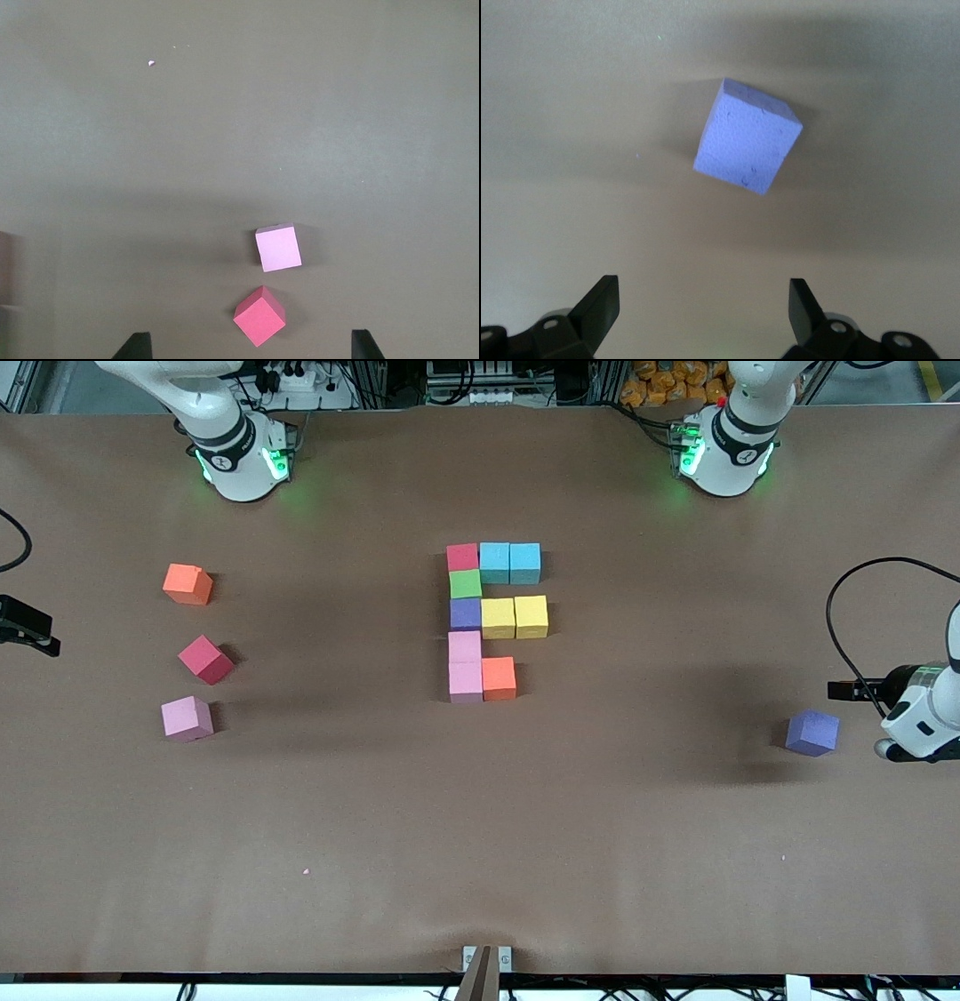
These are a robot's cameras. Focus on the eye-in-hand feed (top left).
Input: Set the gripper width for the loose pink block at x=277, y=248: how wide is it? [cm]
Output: Roughly 6.1 centimeters.
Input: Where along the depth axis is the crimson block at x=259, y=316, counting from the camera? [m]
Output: Roughly 0.523 meters.
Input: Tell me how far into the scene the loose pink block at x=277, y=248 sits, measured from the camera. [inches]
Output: Roughly 20.2 inches.
